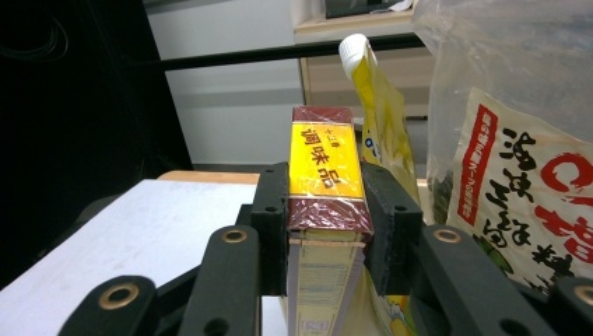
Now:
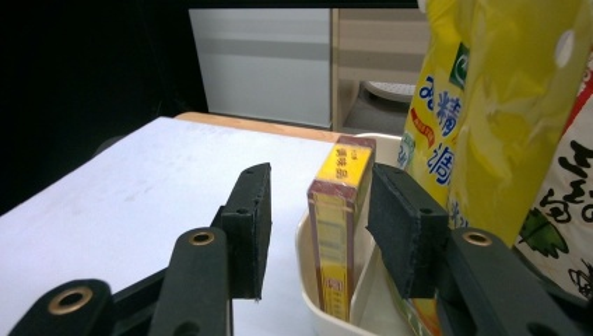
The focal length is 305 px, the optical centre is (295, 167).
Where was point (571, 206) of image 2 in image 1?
[504, 233]
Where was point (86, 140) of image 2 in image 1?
[68, 207]
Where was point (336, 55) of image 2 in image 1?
[309, 97]
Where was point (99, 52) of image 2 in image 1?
[80, 119]
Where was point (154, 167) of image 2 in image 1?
[141, 231]
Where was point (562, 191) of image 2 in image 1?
[495, 220]
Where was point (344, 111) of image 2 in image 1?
hidden
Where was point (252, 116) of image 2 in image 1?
[235, 163]
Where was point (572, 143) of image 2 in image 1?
[491, 181]
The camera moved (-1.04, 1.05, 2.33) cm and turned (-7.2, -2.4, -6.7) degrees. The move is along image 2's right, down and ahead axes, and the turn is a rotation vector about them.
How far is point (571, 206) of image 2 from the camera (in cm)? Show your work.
Same point in image 1: (504, 233)
Lens distortion: small
Without the rotation = (504, 233) rotated by (7.2, 2.4, 6.7) degrees = (511, 220)
Shift in x = 511 - 571 = -60 px
Pixels from centre = 511 - 295 = 216 px
Depth = (focal length × move right - pixels from centre × move ahead) / shift = (305 × (-1.04) - 216 × 2.33) / (-60) = (-317.2 - 503.28) / (-60) = -820.48 / (-60) = 13.7 cm
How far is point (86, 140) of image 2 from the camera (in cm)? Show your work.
Same point in image 1: (68, 207)
Lens distortion: small
Without the rotation = (68, 207) rotated by (7.2, 2.4, 6.7) degrees = (87, 143)
Shift in y = 143 - 140 = 3 px, too small to triangulate
Depth ≈ 132.4 cm
